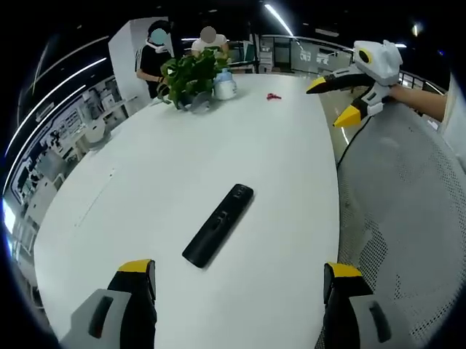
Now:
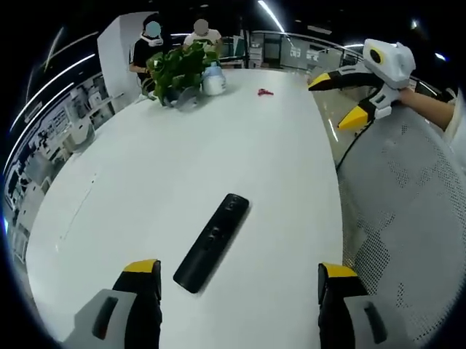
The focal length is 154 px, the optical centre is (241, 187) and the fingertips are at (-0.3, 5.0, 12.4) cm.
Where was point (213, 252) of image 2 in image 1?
[219, 232]
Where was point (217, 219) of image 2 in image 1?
[225, 205]
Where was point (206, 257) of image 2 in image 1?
[213, 236]
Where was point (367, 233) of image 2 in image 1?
[366, 226]
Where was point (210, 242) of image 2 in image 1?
[217, 223]
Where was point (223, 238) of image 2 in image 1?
[229, 220]
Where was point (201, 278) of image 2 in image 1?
[207, 254]
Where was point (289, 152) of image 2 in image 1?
[293, 150]
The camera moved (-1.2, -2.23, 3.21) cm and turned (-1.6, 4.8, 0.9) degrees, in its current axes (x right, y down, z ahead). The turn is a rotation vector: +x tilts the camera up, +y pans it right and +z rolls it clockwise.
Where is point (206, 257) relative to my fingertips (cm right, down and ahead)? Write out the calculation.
Match in image 1: (213, 236)
Lens distortion: too large to triangulate
Depth by eye ~ 17.0 cm
Right of the camera ~ -4.2 cm
Down from the camera ~ 8.4 cm
From the fingertips = (right, down, depth) - fingertips = (-4.2, 8.4, 17.0) - (-0.3, 5.0, 12.4) = (-3.9, 3.4, 4.6) cm
Between the fingers? no
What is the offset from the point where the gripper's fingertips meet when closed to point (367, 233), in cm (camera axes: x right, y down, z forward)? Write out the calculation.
Match in image 1: (366, 226)
Lens distortion: too large to triangulate
Depth by eye ~ 17.5 cm
Right of the camera ~ 20.1 cm
Down from the camera ~ 7.3 cm
From the fingertips = (right, down, depth) - fingertips = (20.1, 7.3, 17.5) - (-0.3, 5.0, 12.4) = (20.4, 2.3, 5.1) cm
Between the fingers? no
